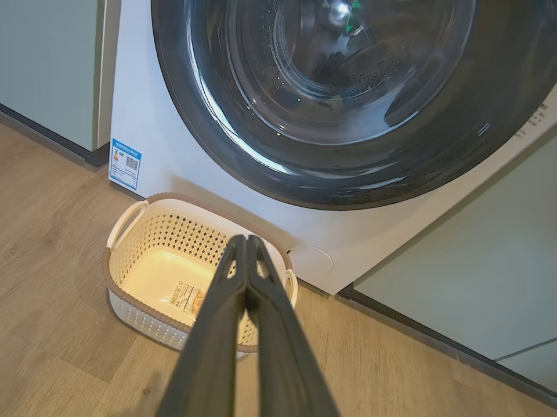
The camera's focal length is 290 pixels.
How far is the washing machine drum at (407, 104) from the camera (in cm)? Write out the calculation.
Physical span ≈ 46.1 cm
Edges: (175, 104), (539, 104)
Span in pixels = 539 − 175 = 364 px
Depth = focal length × physical span / span in pixels = 290 × 46.1 / 364 = 36.7 cm
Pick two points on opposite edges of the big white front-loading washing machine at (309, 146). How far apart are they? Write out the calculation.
Physical span ≈ 68.9 cm
Edges: (111, 146), (526, 146)
Span in pixels = 526 − 111 = 415 px
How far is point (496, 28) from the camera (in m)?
0.283
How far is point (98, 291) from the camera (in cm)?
51.9
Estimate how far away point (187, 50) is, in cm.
40.9
